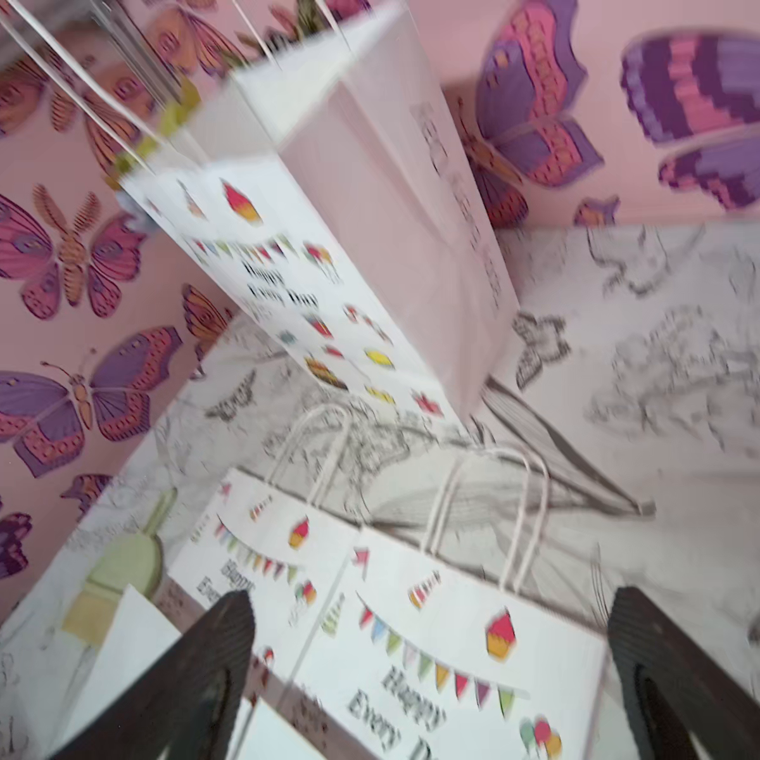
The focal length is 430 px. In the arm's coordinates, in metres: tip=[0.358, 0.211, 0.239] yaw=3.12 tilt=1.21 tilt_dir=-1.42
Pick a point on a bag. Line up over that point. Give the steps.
Bag: pixel (441, 669)
Spot straight below the gripper: (592, 713)
Offset right in the image ≈ -0.096 m
Offset up in the image ≈ 0.026 m
Image right, in the arm's axes = (cos(yaw), sin(yaw)) = (cos(3.12), sin(3.12)) = (-1.000, 0.022)
Image up, in the arm's axes = (-sin(yaw), cos(yaw)) = (-0.022, -1.000)
Move = offset right * image right + offset up * image up = -0.096 * (-1.000, 0.022) + 0.026 * (-0.022, -1.000) = (0.095, -0.028) m
New position = tip + move = (0.358, 0.211) + (0.095, -0.028) = (0.453, 0.183) m
Distance to move = sqrt(0.095^2 + (-0.028)^2) = 0.099 m
Lined up to begin with (within 0.02 m)? 0.099 >= 0.02, so no
